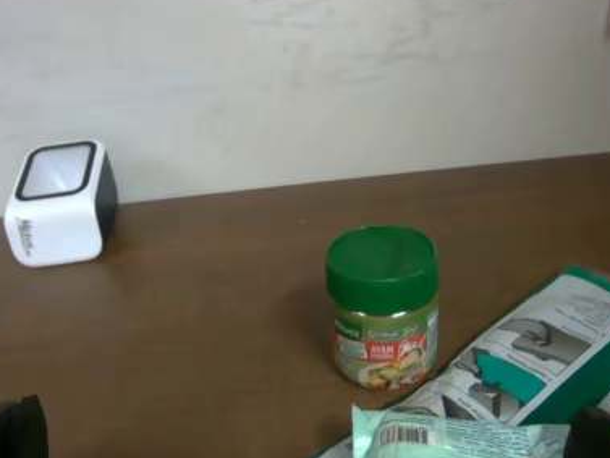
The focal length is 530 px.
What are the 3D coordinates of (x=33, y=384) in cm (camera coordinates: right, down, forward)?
(-19.3, 11.1, 36.4)

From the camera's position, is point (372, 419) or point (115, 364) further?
point (115, 364)

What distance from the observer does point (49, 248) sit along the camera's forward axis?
0.50 metres

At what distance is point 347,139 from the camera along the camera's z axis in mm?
604

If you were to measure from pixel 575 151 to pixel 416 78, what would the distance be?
0.686 ft

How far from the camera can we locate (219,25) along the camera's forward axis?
543 millimetres

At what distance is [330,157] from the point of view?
61.4 centimetres

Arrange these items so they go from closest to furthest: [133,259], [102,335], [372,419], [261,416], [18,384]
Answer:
[372,419] → [261,416] → [18,384] → [102,335] → [133,259]

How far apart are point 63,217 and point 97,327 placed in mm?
135

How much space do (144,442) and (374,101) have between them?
420 millimetres

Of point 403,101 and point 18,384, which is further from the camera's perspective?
point 403,101

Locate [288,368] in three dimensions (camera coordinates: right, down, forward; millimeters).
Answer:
(-11, 94, 354)

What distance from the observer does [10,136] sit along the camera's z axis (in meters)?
0.60

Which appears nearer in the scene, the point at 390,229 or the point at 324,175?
the point at 390,229

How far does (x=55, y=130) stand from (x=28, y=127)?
0.03 meters

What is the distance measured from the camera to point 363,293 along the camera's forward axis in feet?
0.95

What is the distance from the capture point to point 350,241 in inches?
12.57

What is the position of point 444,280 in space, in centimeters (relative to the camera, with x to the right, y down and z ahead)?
(11.2, 4.2, 42.4)

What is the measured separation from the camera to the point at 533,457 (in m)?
0.24

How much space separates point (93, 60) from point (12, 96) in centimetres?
10.5

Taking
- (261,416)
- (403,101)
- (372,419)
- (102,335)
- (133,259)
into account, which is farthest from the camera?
(403,101)

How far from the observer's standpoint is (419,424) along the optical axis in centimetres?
25.3

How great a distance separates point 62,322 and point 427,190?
0.39 metres
